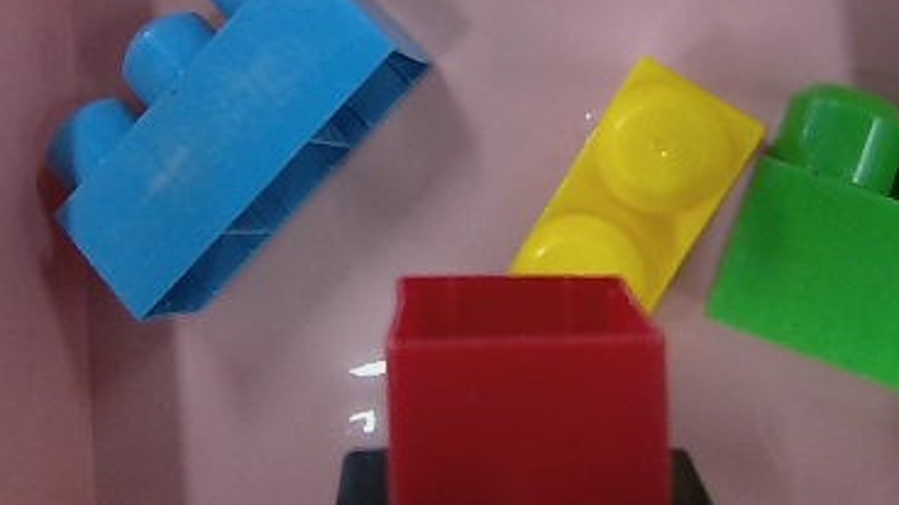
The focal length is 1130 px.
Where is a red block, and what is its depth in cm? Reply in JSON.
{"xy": [528, 379], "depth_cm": 13.7}
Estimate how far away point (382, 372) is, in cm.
29.7
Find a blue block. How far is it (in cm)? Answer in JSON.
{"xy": [262, 103], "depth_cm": 27.3}
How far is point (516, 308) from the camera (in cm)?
15.2
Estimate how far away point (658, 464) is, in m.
0.137
